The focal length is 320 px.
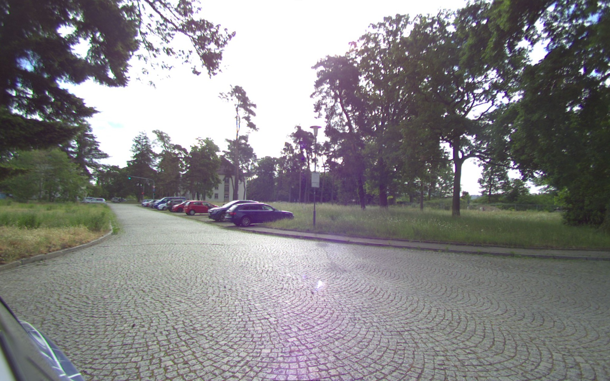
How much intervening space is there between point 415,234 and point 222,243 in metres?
7.93

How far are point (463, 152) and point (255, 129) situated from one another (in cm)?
3800

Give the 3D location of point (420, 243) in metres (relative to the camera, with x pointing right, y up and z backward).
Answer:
(4.77, -2.11, -12.60)

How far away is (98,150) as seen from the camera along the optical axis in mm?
79988

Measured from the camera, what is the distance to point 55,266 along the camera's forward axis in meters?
7.58

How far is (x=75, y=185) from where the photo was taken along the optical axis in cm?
6126

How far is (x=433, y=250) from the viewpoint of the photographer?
1136 centimetres

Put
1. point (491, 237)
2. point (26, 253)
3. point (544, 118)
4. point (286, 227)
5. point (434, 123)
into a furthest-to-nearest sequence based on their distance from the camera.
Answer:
point (434, 123) → point (286, 227) → point (491, 237) → point (544, 118) → point (26, 253)

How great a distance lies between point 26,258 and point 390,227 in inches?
491

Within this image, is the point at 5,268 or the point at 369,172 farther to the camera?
the point at 369,172

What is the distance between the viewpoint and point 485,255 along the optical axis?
10.8 metres

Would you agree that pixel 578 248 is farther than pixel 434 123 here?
No

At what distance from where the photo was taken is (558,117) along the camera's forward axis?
11306 mm

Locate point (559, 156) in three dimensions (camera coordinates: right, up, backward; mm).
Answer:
(9225, 1139, -11289)

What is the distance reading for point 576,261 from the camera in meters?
9.63

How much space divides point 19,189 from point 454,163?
70946 millimetres

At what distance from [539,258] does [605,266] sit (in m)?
1.74

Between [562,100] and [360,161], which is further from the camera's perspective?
[360,161]

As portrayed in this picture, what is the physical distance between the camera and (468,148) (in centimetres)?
2664

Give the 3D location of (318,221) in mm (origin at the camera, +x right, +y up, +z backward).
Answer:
(942, -1632, -16643)

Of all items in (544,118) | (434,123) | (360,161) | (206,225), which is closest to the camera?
(544,118)

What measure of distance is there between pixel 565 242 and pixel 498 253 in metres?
3.99

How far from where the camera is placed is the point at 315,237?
13995 mm
